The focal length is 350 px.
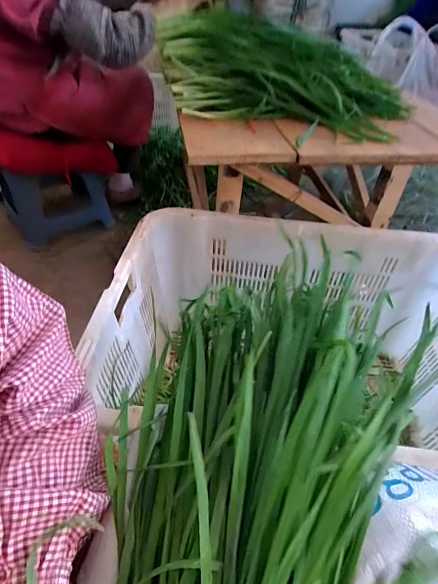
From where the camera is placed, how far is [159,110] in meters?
1.515

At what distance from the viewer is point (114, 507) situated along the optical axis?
0.870 ft

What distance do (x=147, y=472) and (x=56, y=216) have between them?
116.0 cm

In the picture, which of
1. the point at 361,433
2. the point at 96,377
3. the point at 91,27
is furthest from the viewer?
the point at 91,27

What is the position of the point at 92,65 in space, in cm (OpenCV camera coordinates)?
(-33.3, -59.5, 91.8)

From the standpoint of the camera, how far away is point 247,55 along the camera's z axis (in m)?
0.695

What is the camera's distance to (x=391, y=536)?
0.260 meters

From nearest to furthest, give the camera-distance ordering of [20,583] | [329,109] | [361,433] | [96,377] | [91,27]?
[20,583] → [361,433] → [96,377] → [329,109] → [91,27]

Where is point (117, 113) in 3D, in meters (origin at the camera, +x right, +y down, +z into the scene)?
(-0.262, -0.462, 0.904)

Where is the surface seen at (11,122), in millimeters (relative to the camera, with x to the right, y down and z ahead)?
(-587, -478, 987)

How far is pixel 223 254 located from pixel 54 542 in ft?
2.016

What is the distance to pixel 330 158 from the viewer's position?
1.913 feet

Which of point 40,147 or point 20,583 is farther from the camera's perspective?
point 40,147

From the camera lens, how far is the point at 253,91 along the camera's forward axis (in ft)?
2.351

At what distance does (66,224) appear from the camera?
126.1 cm

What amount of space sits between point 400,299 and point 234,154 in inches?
18.54

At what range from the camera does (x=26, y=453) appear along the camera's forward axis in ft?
0.762

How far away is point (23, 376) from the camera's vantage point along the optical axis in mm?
232

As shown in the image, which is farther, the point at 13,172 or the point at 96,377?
the point at 13,172

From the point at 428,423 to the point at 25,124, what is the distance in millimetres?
1253

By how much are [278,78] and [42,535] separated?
2.490ft

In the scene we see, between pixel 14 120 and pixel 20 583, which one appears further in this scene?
pixel 14 120

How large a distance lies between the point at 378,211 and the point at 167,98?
992mm
